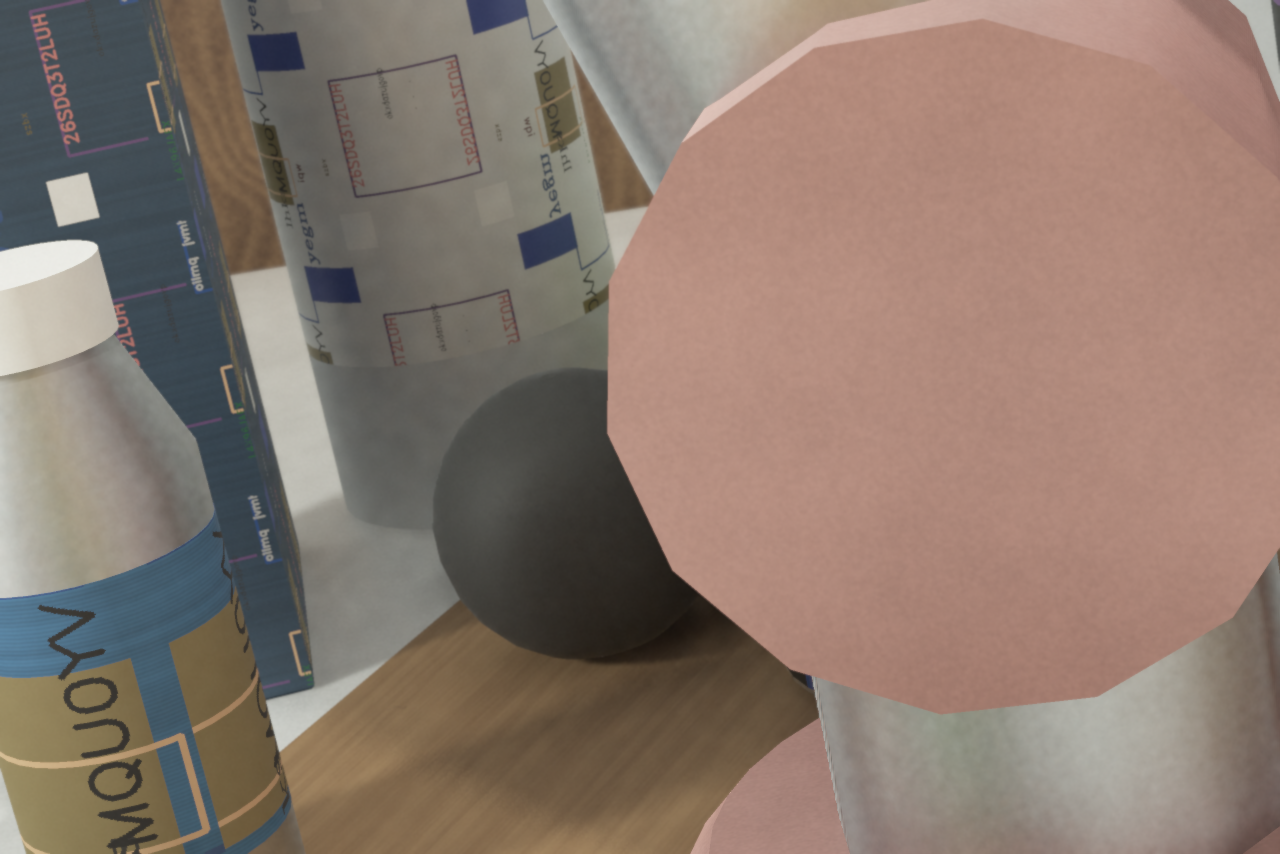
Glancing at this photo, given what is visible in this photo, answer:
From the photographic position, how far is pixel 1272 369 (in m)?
0.282

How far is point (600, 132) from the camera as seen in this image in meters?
0.930

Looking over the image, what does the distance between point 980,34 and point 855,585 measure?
6.5cm

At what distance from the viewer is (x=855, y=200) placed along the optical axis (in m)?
0.284

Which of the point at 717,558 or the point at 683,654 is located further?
the point at 683,654

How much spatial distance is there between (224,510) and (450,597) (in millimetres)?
66

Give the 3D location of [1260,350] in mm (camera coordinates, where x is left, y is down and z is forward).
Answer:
(-66, -8, 281)

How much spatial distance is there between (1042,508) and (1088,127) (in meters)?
0.043

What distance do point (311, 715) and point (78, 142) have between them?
120 millimetres

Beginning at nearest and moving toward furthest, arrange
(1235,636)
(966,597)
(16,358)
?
1. (966,597)
2. (1235,636)
3. (16,358)

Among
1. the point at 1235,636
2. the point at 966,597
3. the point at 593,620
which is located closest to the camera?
the point at 966,597

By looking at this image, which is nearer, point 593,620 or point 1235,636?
point 1235,636

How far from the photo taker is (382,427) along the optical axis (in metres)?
0.606

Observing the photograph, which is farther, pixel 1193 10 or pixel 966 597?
pixel 1193 10

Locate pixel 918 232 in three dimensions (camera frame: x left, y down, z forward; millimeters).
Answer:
(-30, -21, 284)

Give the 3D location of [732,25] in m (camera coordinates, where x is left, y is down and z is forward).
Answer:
(-0.010, -0.045, 0.294)

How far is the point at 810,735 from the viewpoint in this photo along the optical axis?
0.383m

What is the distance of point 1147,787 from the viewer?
0.318m

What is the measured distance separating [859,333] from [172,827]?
0.181 metres

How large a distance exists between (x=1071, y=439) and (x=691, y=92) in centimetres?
5.8

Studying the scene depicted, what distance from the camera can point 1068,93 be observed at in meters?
0.276

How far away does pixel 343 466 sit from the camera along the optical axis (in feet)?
2.048

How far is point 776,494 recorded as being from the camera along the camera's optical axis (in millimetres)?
297
